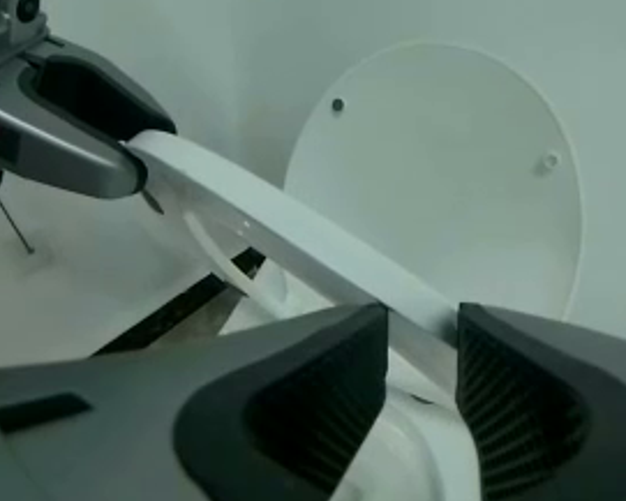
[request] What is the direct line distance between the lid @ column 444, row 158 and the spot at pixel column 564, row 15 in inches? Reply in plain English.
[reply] About 13.9in apart.
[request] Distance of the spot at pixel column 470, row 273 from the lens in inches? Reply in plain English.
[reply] Approximately 14.4in.
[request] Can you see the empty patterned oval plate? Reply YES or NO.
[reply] NO
